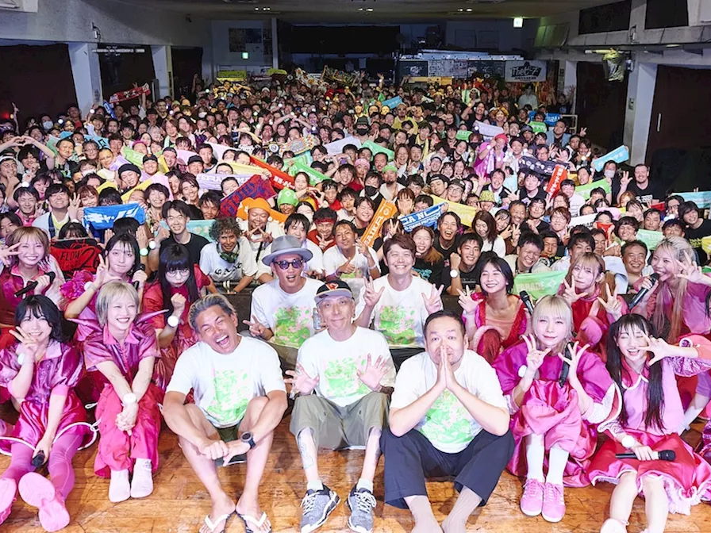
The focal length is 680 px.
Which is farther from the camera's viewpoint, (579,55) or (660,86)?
(579,55)

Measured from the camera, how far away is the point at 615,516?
9.49ft

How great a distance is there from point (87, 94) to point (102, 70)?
3.34 ft

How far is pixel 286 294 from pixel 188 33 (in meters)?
17.1

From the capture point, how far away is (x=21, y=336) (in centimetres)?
320

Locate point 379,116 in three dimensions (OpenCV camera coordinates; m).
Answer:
(0.39, -2.40, 10.76)

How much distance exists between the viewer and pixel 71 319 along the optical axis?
12.1ft

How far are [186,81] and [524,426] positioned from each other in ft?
60.7

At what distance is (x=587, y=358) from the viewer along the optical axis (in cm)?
324

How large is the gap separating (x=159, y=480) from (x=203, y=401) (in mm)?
476

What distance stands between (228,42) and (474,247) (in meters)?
19.7

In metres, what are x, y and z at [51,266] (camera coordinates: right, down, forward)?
(-1.91, 0.00, 4.26)

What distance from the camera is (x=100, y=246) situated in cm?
469

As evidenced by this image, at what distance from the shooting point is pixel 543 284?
4.33 meters

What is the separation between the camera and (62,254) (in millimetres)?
4579

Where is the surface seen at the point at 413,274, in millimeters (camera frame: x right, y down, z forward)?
(359, 47, 4204)

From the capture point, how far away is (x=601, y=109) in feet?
47.1

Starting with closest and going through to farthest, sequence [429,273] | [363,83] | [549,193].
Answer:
[429,273] → [549,193] → [363,83]

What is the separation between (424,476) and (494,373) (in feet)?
2.05

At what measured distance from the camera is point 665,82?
11.5m

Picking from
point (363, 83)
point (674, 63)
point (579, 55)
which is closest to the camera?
point (674, 63)

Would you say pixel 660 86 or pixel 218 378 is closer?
pixel 218 378

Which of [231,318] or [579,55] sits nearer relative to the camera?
[231,318]
